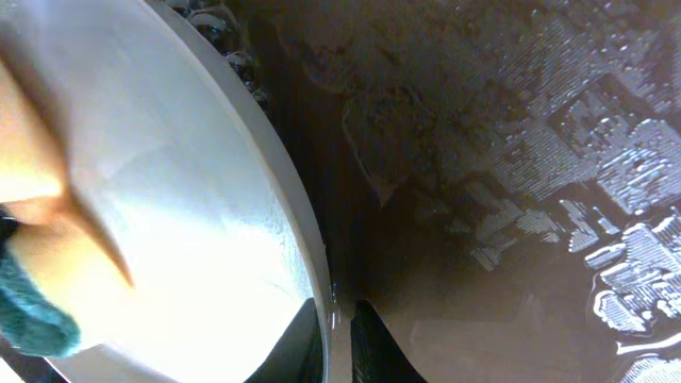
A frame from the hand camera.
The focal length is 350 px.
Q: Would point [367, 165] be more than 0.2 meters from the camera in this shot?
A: No.
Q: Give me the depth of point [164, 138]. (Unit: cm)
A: I'd estimate 10.5 centimeters.
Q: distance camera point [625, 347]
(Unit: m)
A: Roughly 0.075 meters.
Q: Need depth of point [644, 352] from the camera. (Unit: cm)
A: About 7.4 centimeters from the camera.
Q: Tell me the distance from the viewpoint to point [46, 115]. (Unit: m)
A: Maybe 0.123 meters.
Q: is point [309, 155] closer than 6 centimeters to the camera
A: No.
